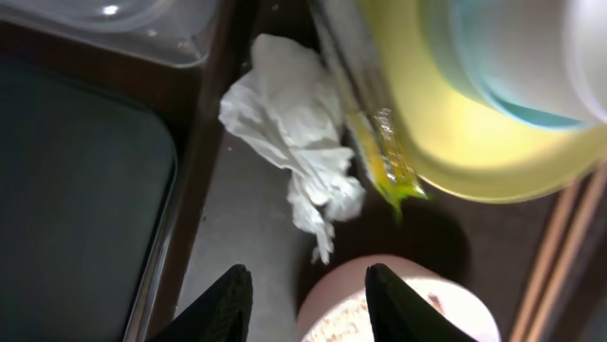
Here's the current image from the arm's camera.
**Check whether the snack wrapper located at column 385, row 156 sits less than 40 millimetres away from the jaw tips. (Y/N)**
N

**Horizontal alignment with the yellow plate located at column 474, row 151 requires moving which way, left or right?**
right

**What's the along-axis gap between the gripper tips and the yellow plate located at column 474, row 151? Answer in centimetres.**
10.1

